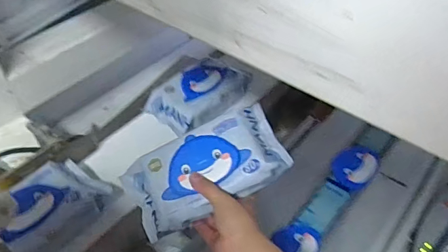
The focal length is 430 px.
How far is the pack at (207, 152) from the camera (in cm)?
58.0
